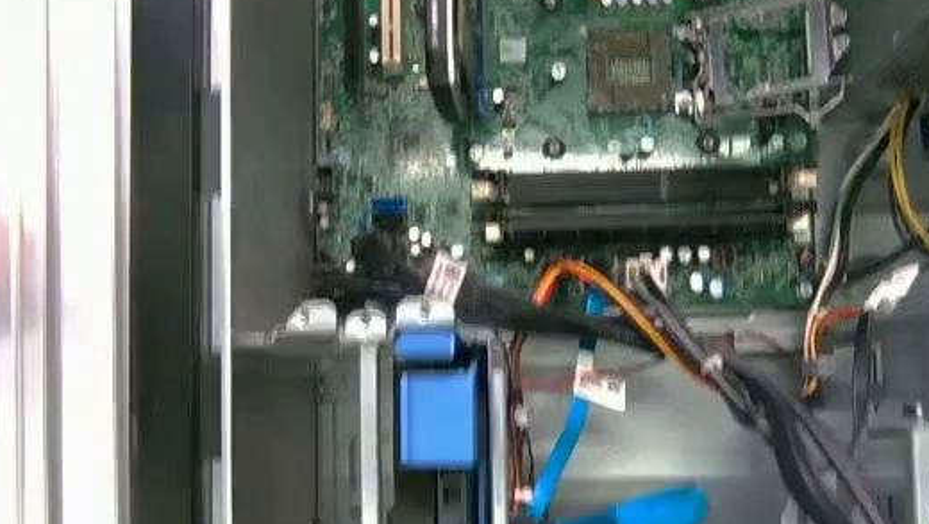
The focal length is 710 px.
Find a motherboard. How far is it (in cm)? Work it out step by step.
Location: (602, 90)
Opposite edges: (318, 106), (822, 113)
Size in the image = √((822 − 318)² + (113 − 106)²) = 504 px
Actual size ≈ 24.2 cm
Depth = focal length × actual size ÷ size in the image = 710 × 24.2 ÷ 504 = 34.1 cm
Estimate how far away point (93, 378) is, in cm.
38.1
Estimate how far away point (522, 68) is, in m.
0.352
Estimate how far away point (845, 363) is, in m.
0.305
